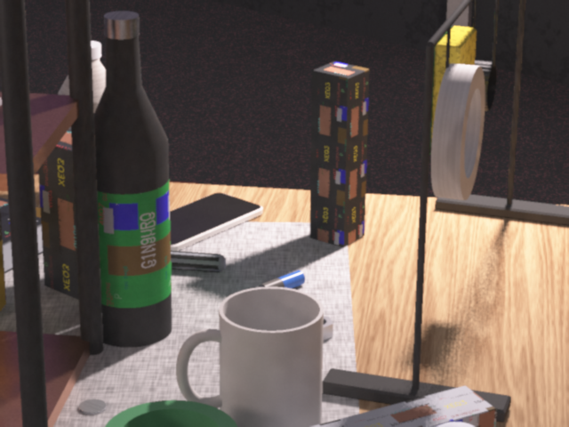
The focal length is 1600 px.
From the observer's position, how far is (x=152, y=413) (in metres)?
1.259

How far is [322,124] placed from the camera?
1643 mm

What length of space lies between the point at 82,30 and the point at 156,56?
3854mm

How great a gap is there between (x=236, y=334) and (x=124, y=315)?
20.9 centimetres

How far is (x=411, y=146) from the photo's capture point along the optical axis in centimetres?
439.7

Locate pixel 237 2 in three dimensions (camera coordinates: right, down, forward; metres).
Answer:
(-0.167, -0.755, 5.735)

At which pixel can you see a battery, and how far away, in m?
(286, 281), 1.570 m

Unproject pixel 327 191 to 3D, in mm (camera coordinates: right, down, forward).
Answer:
(45, -23, 1666)

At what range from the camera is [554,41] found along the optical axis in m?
4.909

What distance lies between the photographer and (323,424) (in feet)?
4.126

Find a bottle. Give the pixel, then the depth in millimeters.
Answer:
[132, 197], 1408 millimeters

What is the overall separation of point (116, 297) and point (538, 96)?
3513 mm

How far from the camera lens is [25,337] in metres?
1.231

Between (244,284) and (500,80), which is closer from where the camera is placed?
(244,284)

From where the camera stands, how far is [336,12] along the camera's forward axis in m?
5.447

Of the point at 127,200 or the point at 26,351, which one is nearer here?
the point at 26,351

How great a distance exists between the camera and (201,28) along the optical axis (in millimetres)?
5478

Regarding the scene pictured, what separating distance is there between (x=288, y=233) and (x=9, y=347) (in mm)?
388

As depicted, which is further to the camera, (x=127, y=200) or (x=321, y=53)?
(x=321, y=53)
